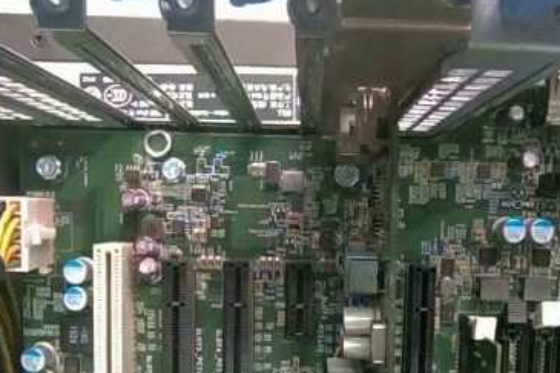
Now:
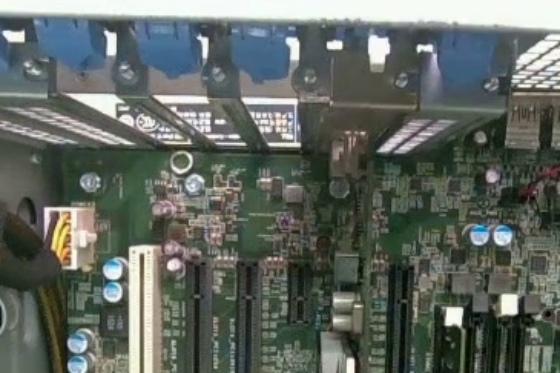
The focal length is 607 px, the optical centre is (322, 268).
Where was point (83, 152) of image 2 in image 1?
[41, 131]
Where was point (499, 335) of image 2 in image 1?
[537, 349]
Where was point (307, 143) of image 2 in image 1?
[308, 120]
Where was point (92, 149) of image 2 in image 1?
[51, 127]
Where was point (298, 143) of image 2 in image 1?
[297, 121]
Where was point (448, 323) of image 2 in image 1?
[478, 335]
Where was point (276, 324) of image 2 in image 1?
[271, 337]
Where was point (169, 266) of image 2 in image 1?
[142, 267]
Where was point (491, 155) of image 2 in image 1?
[528, 136]
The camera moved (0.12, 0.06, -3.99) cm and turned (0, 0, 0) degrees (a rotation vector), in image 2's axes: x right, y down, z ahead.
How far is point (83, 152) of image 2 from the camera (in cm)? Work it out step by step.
Match in image 1: (41, 131)
Lens distortion: small
With the camera's turn undone = (41, 131) rotated by (0, 0, 0) degrees = (41, 131)
Disparity in x = 41 - 83 = -42 px
Pixels from centre = 41 - 322 = -281 px
Depth = (focal length · move right - pixels from centre · move ahead) / disparity = (607 · 0.12 - (-281) · (-3.99)) / (-42) = (72.84 - 1121.19) / (-42) = -1048.35 / (-42) = 25.0 cm
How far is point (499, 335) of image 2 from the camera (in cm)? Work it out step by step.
Match in image 1: (537, 349)
Lens distortion: small
With the camera's turn undone = (537, 349) rotated by (0, 0, 0) degrees = (537, 349)
Disparity in x = 537 - 499 = 38 px
Pixels from centre = 537 - 322 = 215 px
Depth = (focal length · move right - pixels from centre · move ahead) / disparity = (607 · 0.12 - 215 · (-3.99)) / 38 = (72.84 - (-857.85)) / 38 = 930.69 / 38 = 24.5 cm
